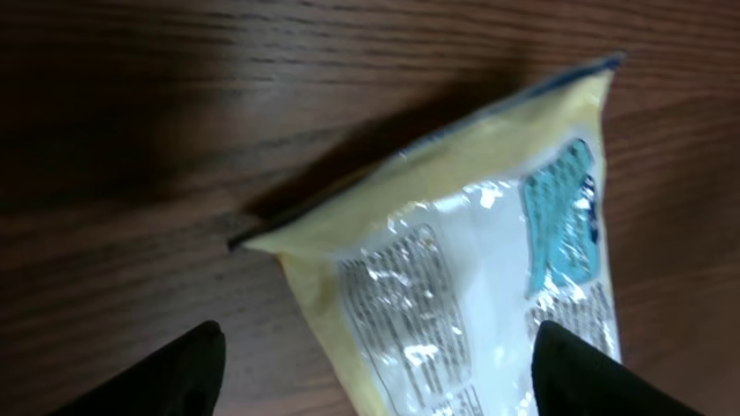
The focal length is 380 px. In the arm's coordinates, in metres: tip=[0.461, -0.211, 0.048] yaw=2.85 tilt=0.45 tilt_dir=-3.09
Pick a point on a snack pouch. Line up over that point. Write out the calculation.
Snack pouch: at (448, 254)
Spot straight below the gripper: (334, 293)
Error right in the image ≈ 0.035 m
Error up in the image ≈ 0.011 m
Image right, in the arm's axes = (cos(yaw), sin(yaw)) = (cos(2.85), sin(2.85)) = (-0.958, 0.287)
Image up, in the arm's axes = (-sin(yaw), cos(yaw)) = (-0.287, -0.958)
Move = error right × image right + error up × image up = 0.035 × (-0.958, 0.287) + 0.011 × (-0.287, -0.958) = (-0.037, 0.000) m
Target = tip + move = (0.461, -0.211) + (-0.037, 0.000) = (0.424, -0.211) m
Length of the move = √((-0.037)² + 0.000²) = 0.037 m
Lined up before the move (within 0.02 m)? 0.037 ≥ 0.02, so no
